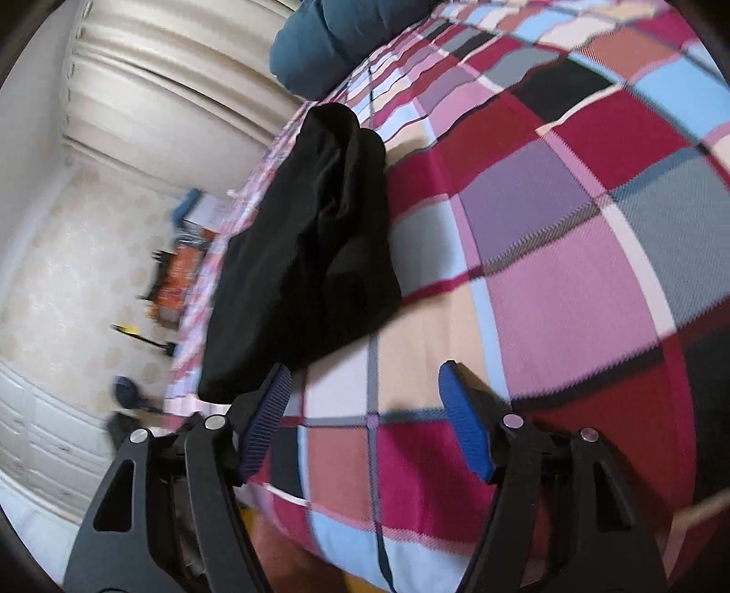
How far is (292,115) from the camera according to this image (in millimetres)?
1339

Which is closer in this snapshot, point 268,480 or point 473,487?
point 473,487

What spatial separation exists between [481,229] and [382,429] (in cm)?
11.1

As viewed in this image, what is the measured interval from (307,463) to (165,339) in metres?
2.20

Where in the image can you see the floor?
(72, 281)

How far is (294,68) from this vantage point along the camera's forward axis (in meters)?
0.56

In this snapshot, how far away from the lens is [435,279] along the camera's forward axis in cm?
14.0

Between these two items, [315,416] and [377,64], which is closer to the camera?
[315,416]

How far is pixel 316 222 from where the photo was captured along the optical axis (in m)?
0.14

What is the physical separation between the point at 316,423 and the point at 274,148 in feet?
3.39

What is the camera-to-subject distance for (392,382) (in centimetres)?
13.6

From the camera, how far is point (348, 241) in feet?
0.47

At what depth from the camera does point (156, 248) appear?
5.974ft

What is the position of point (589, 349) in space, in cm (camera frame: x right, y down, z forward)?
(7.7, 1.8, 7.2)

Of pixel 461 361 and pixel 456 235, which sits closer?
pixel 461 361

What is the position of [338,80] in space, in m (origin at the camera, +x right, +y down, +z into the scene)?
(-0.075, -0.602, 0.617)

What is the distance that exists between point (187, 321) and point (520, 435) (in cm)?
127.7

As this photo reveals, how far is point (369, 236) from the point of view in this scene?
0.14 meters
